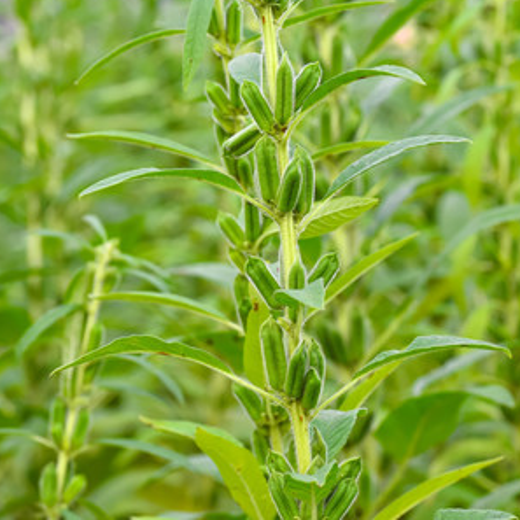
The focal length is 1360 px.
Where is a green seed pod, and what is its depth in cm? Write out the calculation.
Pixel: (274, 354)
Endpoints: (268, 319), (279, 389)
Apparent size = sqrt((279 - 268)^2 + (389 - 319)^2) = 71 px
Actual size: about 2.7 cm
Depth = focal length * actual size / apparent size = 1360 * 2.7 / 71 = 51.7 cm
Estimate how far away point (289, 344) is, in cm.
54.0
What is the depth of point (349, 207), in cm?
53.3
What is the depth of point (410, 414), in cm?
68.2
